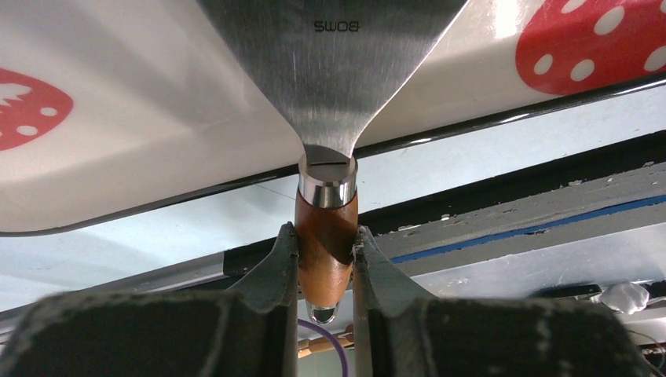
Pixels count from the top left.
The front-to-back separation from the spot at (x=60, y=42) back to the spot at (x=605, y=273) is 35.2 centimeters.
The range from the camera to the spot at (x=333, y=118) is 9.8 centimeters.
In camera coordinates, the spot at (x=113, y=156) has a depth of 12.4 centimeters.
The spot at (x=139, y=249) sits 21.4 centimeters from the camera.
